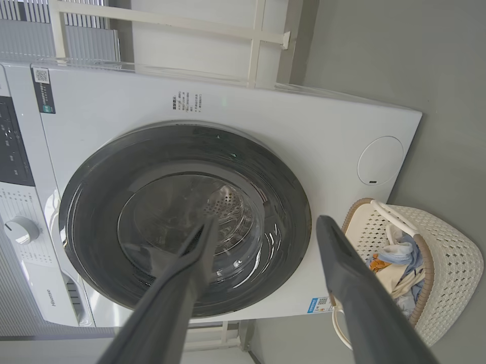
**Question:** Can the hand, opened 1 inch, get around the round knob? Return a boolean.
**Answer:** False

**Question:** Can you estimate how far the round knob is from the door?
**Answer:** Roughly 11.3 inches.

